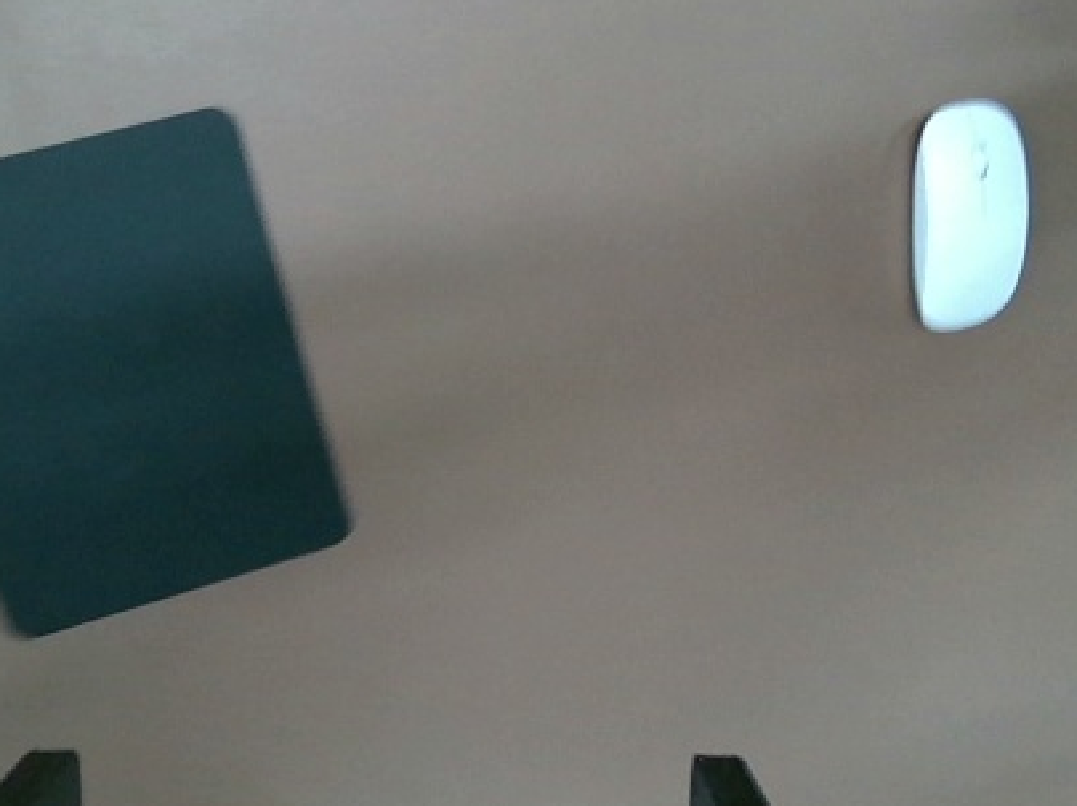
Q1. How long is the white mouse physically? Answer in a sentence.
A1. Lengthwise, the white mouse comes in at around 11.4 centimetres.

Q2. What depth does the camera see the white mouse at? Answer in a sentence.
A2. The estimated depth of the white mouse from the camera is 50.7 centimetres.

